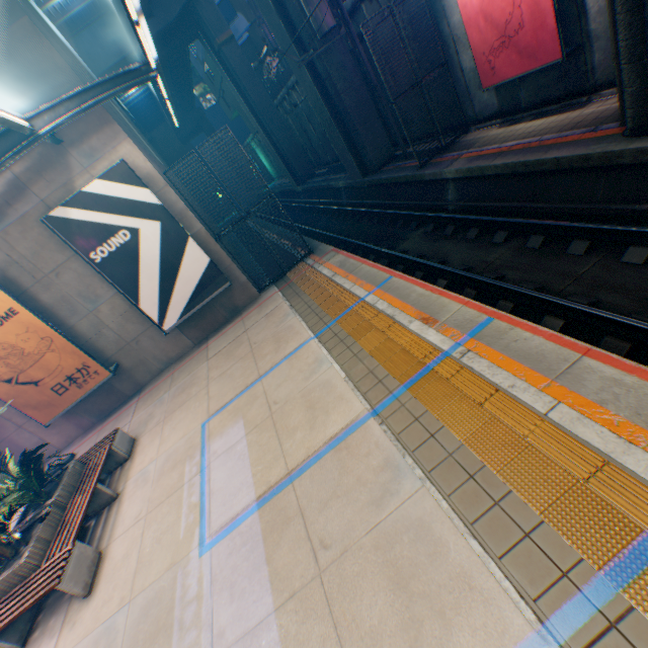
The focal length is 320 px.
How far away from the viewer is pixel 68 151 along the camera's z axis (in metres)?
8.90

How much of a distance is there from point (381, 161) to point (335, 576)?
16.8m

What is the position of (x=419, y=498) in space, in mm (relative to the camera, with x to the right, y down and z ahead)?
(1061, 1937, 3594)

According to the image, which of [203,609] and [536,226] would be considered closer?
[203,609]

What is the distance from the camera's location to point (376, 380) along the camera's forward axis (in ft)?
17.7

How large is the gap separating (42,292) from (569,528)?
13042mm

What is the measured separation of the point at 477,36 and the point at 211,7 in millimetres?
22289

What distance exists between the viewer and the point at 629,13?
5379 mm

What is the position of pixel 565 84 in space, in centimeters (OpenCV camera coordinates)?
(668, -662, 896)

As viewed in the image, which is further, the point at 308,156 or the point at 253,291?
the point at 308,156

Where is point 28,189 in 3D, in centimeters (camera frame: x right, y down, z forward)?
(-811, -369, 891)

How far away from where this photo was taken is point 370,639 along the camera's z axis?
9.64 ft

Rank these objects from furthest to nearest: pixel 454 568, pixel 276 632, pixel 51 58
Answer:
pixel 51 58, pixel 276 632, pixel 454 568

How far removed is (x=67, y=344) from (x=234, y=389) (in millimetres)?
5952

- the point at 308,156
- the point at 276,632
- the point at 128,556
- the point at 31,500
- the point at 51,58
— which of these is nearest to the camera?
the point at 276,632

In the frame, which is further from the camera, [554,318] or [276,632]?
[554,318]

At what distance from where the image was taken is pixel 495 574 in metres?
2.81

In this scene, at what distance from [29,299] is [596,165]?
15.2m

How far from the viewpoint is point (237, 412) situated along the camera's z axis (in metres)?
6.98

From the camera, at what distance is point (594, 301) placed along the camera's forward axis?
559 cm

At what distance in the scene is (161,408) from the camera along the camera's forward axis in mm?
9414

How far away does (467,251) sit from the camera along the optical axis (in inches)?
352

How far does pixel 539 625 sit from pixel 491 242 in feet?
26.6
